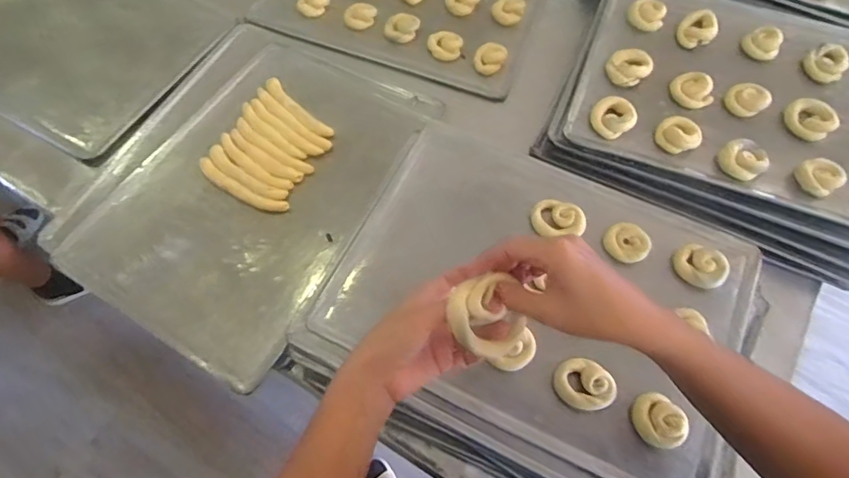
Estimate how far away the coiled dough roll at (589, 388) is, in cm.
55.2
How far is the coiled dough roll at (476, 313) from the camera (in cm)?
42.8
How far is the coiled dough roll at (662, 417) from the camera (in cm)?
52.9
